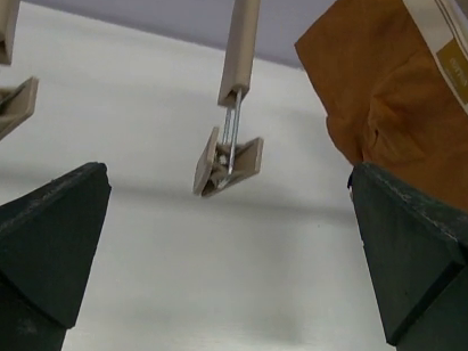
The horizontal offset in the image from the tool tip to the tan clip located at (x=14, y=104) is 0.099 m to the left.
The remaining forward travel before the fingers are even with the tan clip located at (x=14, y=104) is 0.050 m.
